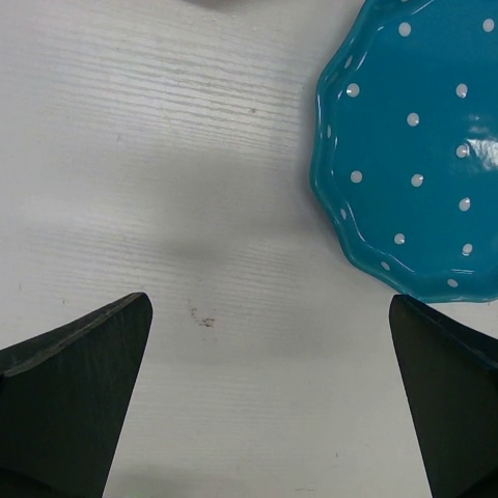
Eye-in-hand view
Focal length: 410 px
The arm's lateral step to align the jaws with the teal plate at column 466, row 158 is 114 mm right.
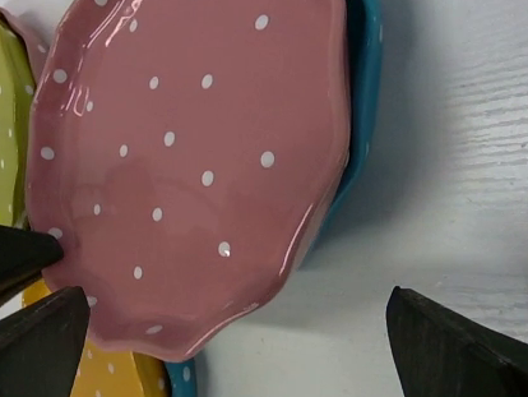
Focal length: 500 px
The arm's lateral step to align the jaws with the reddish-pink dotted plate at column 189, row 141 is 20 mm left.
